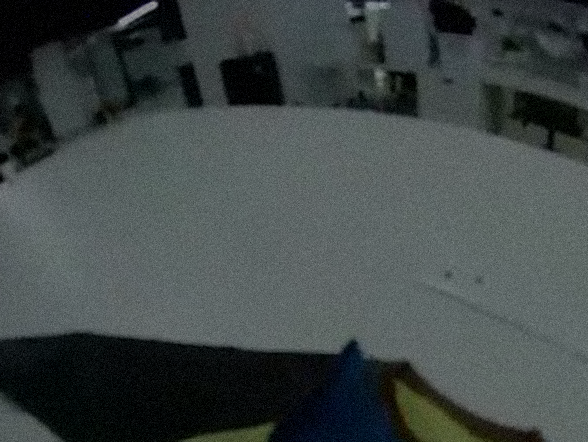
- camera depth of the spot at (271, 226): 48.8 cm
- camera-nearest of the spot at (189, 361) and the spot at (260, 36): the spot at (189, 361)
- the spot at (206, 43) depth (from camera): 274.1 cm
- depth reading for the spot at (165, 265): 43.8 cm
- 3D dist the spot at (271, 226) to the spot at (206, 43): 278.8 cm
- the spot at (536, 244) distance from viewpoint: 40.1 cm
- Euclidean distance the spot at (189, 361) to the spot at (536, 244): 43.1 cm
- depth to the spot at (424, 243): 42.1 cm
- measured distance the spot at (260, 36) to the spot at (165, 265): 246.0 cm
